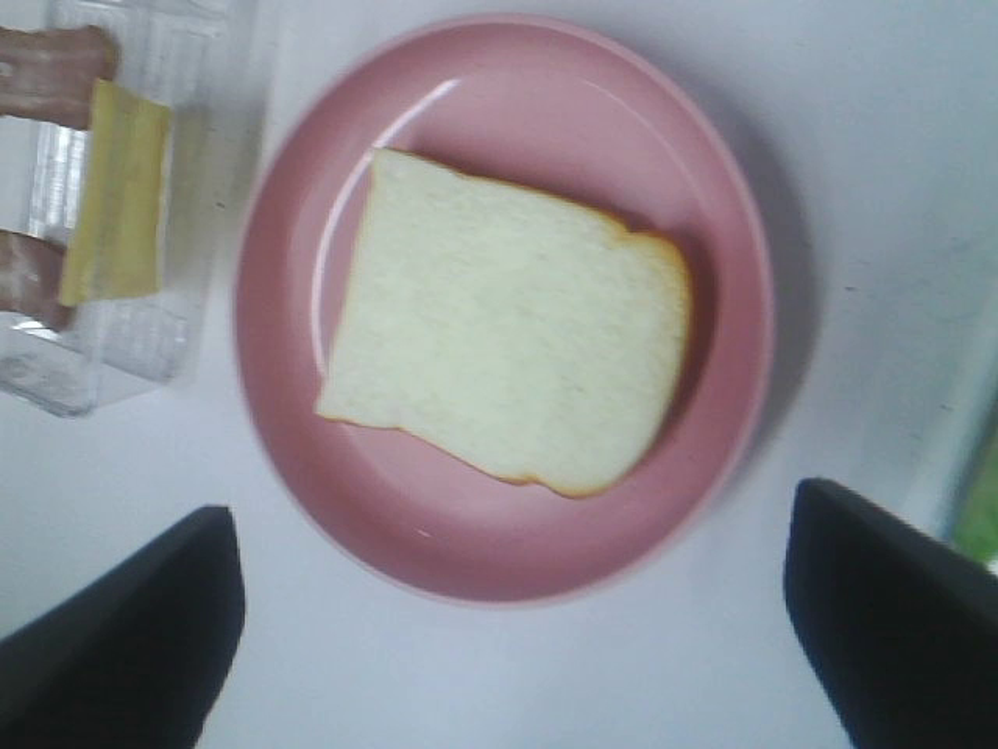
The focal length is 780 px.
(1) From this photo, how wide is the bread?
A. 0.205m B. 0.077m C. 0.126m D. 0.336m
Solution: C
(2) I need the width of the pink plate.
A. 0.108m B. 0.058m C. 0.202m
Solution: C
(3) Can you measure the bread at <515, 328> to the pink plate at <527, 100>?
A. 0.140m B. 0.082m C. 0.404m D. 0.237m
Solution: B
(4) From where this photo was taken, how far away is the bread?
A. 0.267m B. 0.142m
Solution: A
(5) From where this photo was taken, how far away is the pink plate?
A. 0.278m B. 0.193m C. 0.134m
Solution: A
